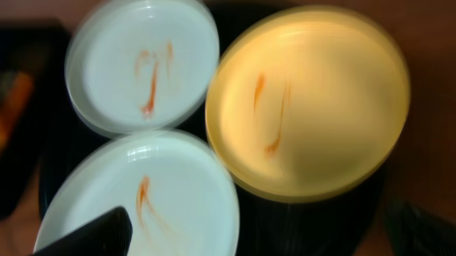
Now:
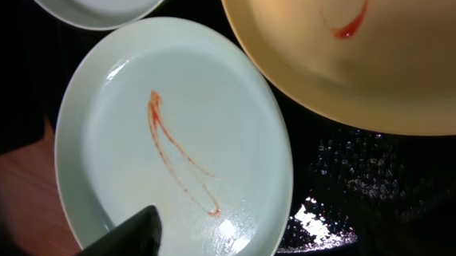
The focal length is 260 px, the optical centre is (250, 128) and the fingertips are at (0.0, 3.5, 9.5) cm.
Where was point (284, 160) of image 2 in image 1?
[232, 228]
